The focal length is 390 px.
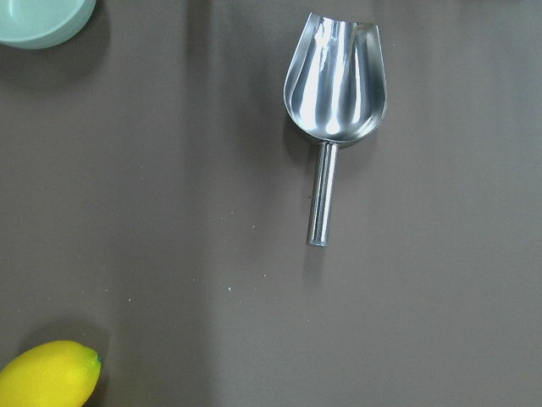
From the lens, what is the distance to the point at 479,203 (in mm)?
402

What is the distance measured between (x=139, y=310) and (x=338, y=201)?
22.4 centimetres

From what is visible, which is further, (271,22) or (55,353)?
(271,22)

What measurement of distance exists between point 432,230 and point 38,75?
42.8cm

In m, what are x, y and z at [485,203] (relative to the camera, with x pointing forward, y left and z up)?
(0.402, -0.219, -0.002)

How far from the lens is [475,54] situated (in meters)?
0.413

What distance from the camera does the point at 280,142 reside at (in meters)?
0.399

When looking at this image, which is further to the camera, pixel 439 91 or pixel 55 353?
pixel 439 91

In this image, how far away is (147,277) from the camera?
38.4cm

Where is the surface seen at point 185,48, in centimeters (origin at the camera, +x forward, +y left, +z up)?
(40.3, 8.9, 15.8)

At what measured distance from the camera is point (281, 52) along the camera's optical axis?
0.406m

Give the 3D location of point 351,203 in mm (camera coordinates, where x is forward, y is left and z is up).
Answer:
(397, -81, -2)

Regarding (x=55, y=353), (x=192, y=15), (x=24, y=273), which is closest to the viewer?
(x=55, y=353)

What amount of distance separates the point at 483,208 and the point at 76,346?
1.353 feet

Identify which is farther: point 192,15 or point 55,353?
point 192,15

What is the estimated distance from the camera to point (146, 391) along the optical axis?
37.6 cm

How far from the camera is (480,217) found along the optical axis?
0.400 metres

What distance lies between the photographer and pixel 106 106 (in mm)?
395

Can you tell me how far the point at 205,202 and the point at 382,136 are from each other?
19.3cm

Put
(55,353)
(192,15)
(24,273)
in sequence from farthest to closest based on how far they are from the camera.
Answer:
(192,15) → (24,273) → (55,353)

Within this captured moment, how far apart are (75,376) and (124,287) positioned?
0.085 metres

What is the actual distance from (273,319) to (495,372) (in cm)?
22.8

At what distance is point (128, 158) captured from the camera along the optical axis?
15.43 inches
